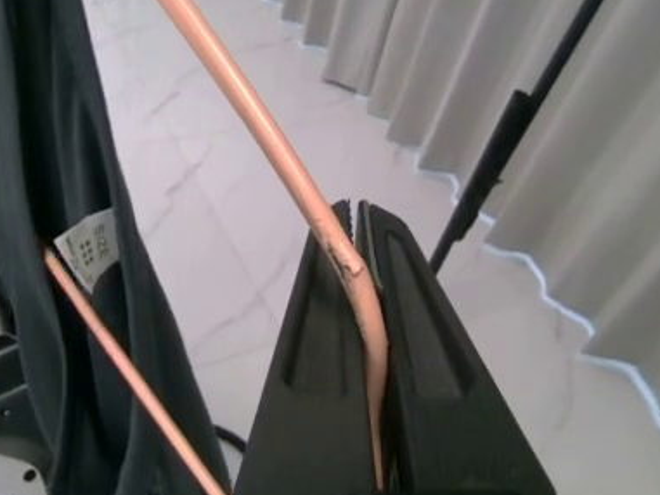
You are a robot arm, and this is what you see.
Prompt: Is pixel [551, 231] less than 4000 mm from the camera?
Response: Yes

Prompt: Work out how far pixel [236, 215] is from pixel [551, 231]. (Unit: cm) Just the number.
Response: 90.1

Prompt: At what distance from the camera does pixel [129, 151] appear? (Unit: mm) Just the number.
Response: 1620

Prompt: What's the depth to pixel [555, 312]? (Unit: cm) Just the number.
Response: 158.3

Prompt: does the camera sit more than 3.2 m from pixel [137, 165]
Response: No

